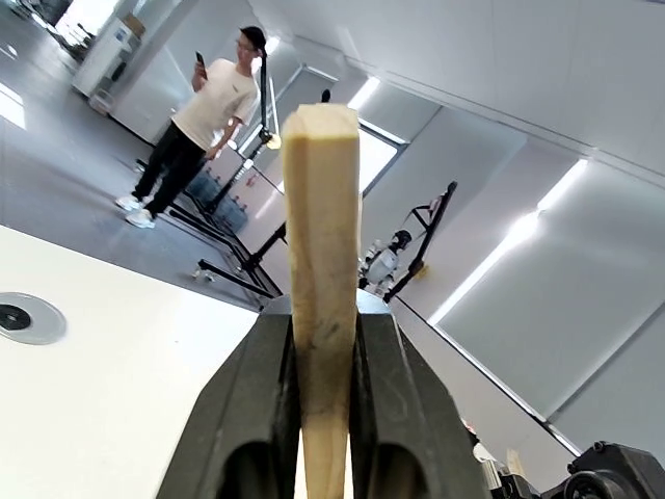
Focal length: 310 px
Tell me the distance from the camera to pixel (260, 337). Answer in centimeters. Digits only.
7.0
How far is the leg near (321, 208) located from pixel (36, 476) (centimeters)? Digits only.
24.8
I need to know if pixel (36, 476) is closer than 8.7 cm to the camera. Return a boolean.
False
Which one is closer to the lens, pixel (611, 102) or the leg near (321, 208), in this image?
leg near (321, 208)
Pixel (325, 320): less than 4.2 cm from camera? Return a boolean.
False
